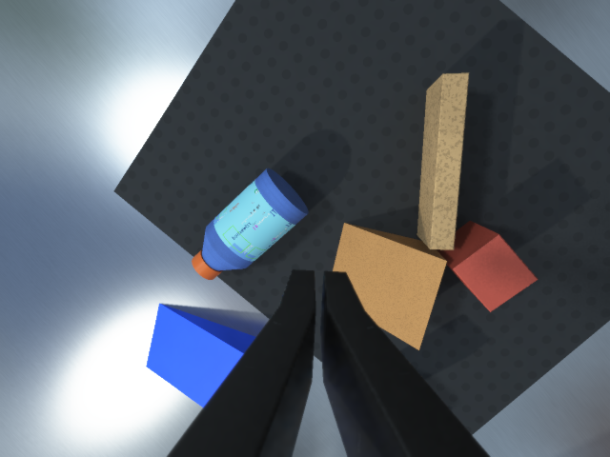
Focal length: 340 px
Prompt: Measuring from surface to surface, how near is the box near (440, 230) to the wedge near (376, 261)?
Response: 4 millimetres

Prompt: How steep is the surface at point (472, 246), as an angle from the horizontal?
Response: 90°

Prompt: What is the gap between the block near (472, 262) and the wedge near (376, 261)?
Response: 6 millimetres

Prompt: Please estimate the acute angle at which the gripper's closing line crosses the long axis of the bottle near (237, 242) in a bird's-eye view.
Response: 44°

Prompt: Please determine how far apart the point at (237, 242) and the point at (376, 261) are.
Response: 128 millimetres

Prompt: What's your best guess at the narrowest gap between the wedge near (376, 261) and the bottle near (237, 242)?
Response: 41 millimetres

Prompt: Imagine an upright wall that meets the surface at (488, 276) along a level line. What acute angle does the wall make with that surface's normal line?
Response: 0°

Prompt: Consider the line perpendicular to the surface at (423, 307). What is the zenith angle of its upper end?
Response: 39°

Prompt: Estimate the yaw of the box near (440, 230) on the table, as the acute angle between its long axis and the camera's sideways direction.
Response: 90°

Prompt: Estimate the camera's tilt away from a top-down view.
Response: 13°

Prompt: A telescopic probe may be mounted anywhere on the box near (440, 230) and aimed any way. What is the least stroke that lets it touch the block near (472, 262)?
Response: 8 millimetres

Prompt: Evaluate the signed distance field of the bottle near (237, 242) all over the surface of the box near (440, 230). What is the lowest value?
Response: 105 millimetres

